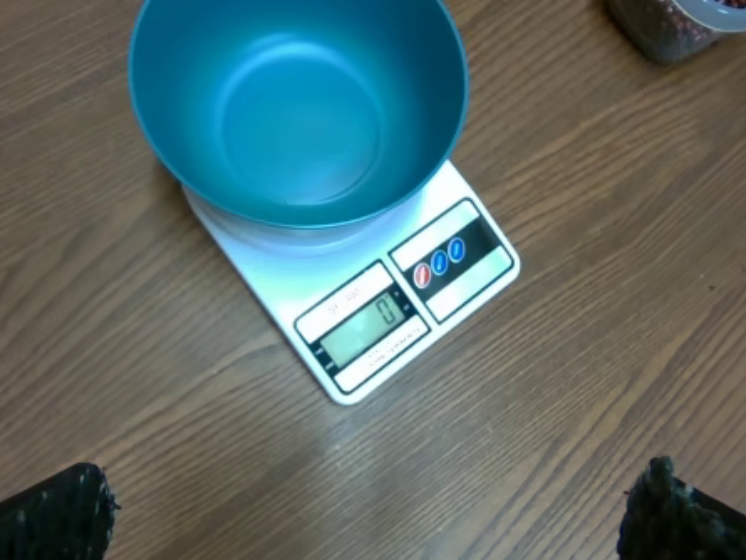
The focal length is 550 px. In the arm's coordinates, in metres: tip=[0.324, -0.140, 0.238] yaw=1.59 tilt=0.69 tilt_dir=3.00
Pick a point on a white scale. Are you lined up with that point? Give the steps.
White scale: pixel (366, 287)
Where the gripper would land if it went straight down: (321, 448)
Offset right in the image ≈ 0.023 m
Offset up in the image ≈ 0.096 m
Image right, in the arm's axes = (cos(yaw), sin(yaw)) = (cos(1.59), sin(1.59)) = (-0.019, 1.000)
Image up, in the arm's axes = (-sin(yaw), cos(yaw)) = (-1.000, -0.019)
Move = offset right * image right + offset up * image up = 0.023 * (-0.019, 1.000) + 0.096 * (-1.000, -0.019) = (-0.096, 0.021) m
New position = tip + move = (0.324, -0.140) + (-0.096, 0.021) = (0.228, -0.119) m
Length of the move = sqrt((-0.096)^2 + 0.021^2) = 0.098 m
Lined up (within 0.02 m)? 0.098 >= 0.02, so no
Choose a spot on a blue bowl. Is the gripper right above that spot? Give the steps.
Blue bowl: pixel (299, 93)
Where the gripper would land if it went straight down: (321, 448)
Offset right in the image ≈ -0.022 m
Offset up in the image ≈ 0.208 m
Image right, in the arm's axes = (cos(yaw), sin(yaw)) = (cos(1.59), sin(1.59)) = (-0.019, 1.000)
Image up, in the arm's axes = (-sin(yaw), cos(yaw)) = (-1.000, -0.019)
Move = offset right * image right + offset up * image up = -0.022 * (-0.019, 1.000) + 0.208 * (-1.000, -0.019) = (-0.208, -0.026) m
New position = tip + move = (0.324, -0.140) + (-0.208, -0.026) = (0.116, -0.166) m
Length of the move = sqrt((-0.208)^2 + (-0.026)^2) = 0.210 m
Lined up (within 0.02 m)? 0.210 >= 0.02, so no
